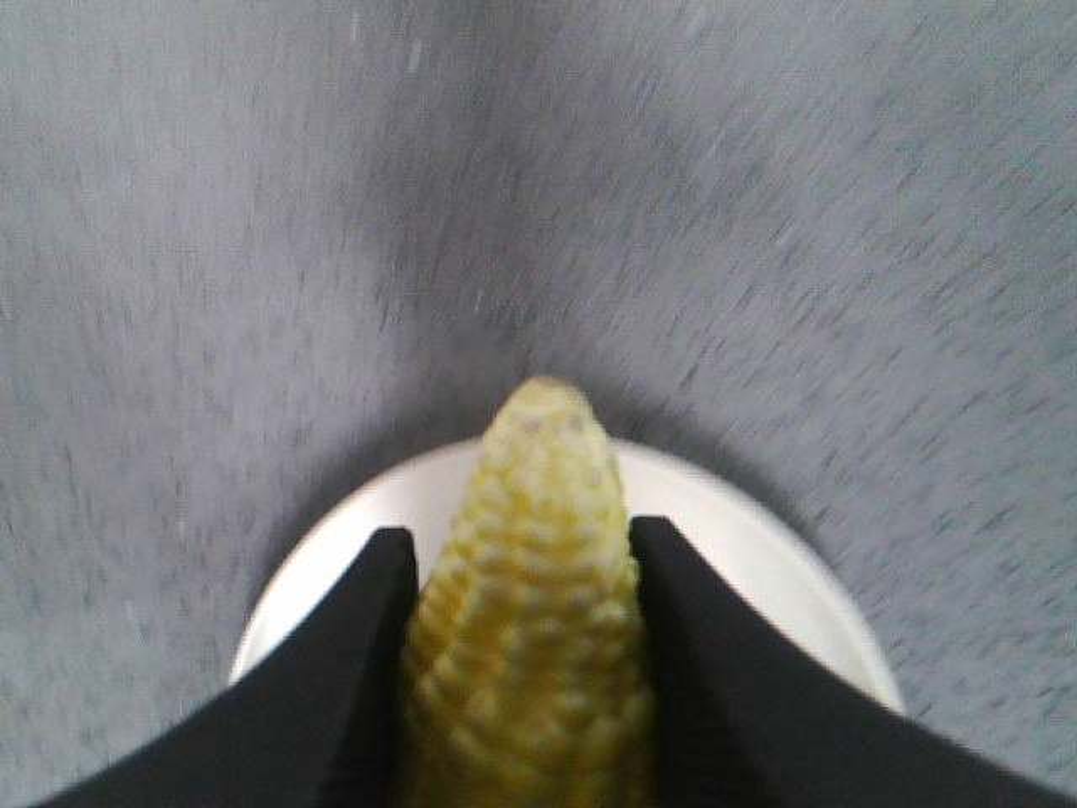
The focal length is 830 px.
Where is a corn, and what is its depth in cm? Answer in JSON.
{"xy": [525, 689], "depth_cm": 8.0}
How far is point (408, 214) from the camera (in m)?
0.284
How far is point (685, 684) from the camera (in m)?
0.078
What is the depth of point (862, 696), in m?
0.073
